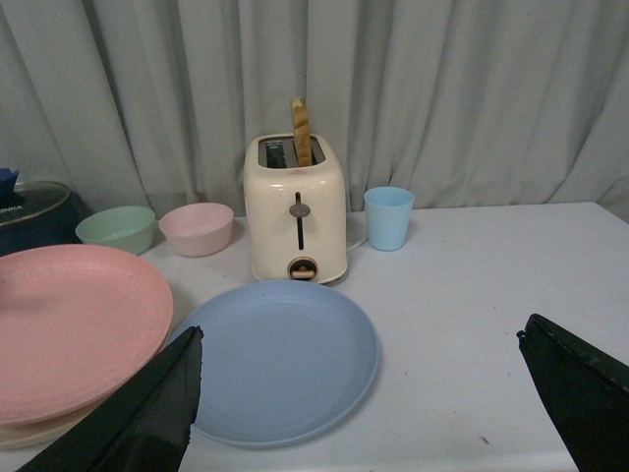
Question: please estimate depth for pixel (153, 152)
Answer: Roughly 0.654m.

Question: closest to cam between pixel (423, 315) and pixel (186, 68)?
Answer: Pixel (423, 315).

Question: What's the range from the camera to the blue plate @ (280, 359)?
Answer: Roughly 0.430m.

